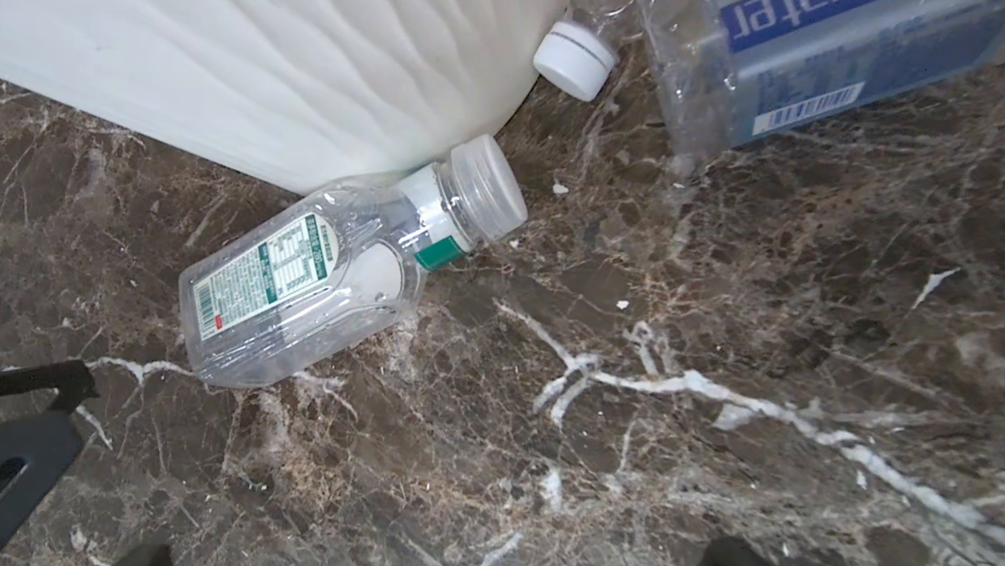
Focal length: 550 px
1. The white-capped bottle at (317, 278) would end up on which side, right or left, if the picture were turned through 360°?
left
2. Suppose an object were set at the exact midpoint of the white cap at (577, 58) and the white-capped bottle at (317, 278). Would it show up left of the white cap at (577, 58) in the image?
yes
